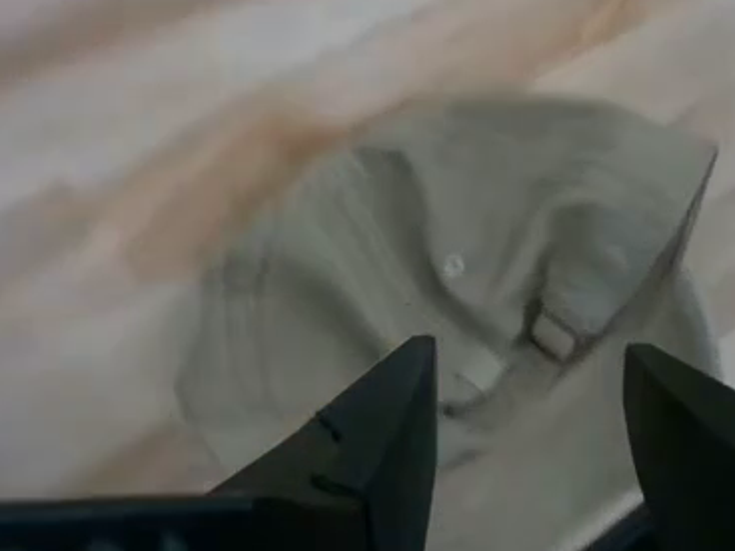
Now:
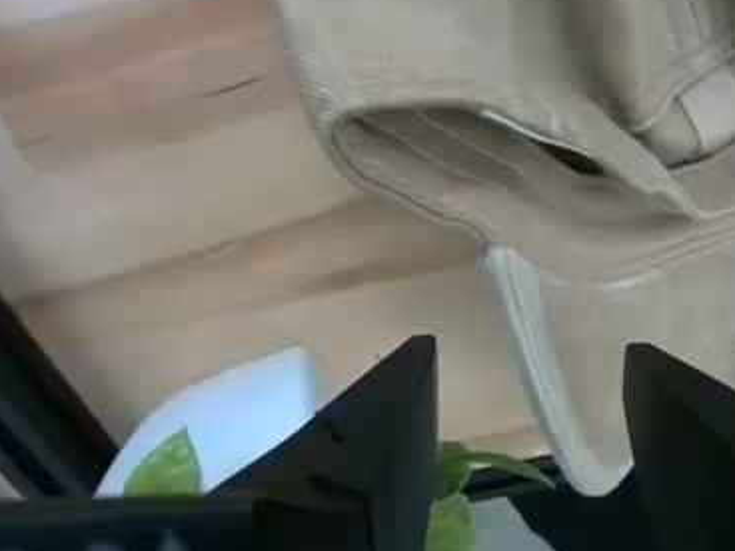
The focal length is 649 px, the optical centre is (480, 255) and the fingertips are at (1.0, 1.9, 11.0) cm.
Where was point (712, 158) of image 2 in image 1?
[492, 396]
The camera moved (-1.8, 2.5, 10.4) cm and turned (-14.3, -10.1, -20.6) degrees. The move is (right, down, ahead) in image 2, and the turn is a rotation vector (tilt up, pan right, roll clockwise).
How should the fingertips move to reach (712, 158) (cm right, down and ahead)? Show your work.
Same point in image 1: (492, 396)
Lens distortion: small
Corrected for the turn = (492, 396) rotated by (14.3, 10.1, 20.6) degrees = (583, 251)
Parallax in x = 583 − 712 = -129 px
Pixels from centre = 583 − 480 = 103 px
Depth = (focal length × move right − pixels from centre × move ahead) ÷ parallax = (649 × (-1.8) − 103 × 10.4) ÷ (-129) = (-1168.2 − 1071.2) ÷ (-129) = -2239.4 ÷ (-129) = 17.4 cm
Right of the camera = (x − centre x) × depth ÷ focal length = (712 − 480) × 17.4 ÷ 649 = 6.2 cm
Down from the camera = (y − centre y) × depth ÷ focal length = (158 − 255) × 17.4 ÷ 649 = -2.6 cm
Offset = (right, down, depth) − fingertips = (6.2, -2.6, 17.4) − (1.0, 1.9, 11.0) = (5.2, -4.5, 6.4) cm
Between the fingers? no
